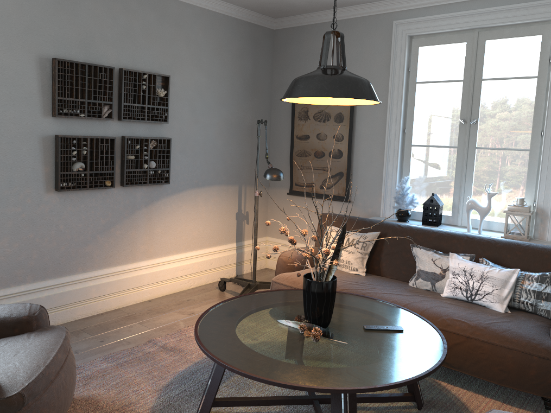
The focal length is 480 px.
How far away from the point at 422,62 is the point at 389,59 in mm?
307

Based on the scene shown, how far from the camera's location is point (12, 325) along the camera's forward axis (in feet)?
7.99

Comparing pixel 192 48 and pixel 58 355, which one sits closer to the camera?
pixel 58 355

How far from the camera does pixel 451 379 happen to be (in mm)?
3040

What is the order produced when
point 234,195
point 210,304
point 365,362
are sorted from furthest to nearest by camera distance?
point 234,195
point 210,304
point 365,362

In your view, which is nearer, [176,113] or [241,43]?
[176,113]

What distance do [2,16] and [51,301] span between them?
203 centimetres

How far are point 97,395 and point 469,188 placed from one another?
322cm

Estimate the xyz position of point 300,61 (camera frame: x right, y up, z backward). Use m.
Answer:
(0.26, 1.53, -5.05)

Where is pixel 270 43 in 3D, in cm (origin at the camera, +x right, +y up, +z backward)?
(-6, 177, -521)

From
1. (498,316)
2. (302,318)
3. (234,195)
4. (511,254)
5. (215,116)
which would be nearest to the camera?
(302,318)

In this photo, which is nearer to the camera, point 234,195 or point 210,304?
point 210,304

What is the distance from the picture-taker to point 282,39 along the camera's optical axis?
204 inches

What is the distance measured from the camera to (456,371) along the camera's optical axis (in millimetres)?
3146

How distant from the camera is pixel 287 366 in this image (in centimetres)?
211

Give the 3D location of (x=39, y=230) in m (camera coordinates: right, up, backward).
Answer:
(-1.73, -0.18, -3.54)

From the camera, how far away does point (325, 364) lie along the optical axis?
7.00 ft

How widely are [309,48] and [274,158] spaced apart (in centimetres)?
123

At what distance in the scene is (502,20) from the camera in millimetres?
3764

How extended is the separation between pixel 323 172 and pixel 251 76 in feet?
4.16

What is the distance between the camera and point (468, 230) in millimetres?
3916

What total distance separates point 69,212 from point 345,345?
7.98ft

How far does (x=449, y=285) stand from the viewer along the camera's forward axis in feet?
10.7
